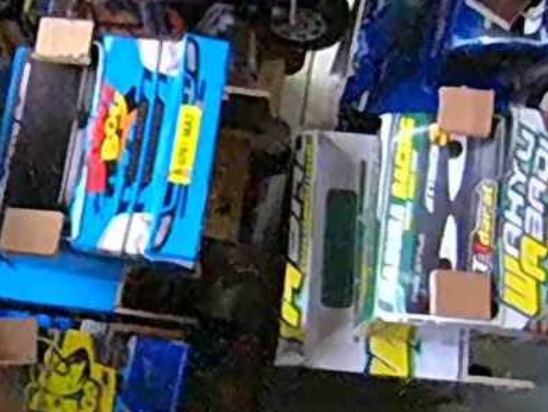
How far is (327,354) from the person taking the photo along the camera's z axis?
1.425 ft

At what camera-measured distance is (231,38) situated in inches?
17.29

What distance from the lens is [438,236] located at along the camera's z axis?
0.379 m

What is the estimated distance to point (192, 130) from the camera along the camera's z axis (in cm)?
36.9

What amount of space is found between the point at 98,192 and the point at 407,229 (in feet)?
0.448

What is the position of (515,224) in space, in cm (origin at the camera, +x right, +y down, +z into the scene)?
(10.4, 0.8, 37.2)

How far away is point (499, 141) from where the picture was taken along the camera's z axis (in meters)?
0.383

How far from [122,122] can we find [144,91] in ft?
0.056

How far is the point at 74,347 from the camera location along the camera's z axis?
0.352 metres

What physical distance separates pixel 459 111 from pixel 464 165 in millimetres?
24

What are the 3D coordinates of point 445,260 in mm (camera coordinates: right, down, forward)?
(75, 24, 375)

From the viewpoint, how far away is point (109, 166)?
1.212ft

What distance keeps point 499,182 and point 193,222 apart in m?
0.135

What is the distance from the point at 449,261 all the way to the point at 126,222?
0.461ft

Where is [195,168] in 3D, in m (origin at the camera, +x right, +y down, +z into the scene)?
(-0.034, -0.016, 0.365)

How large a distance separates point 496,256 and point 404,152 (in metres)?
0.064

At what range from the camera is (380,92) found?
1.546ft

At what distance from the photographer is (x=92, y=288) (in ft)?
1.439
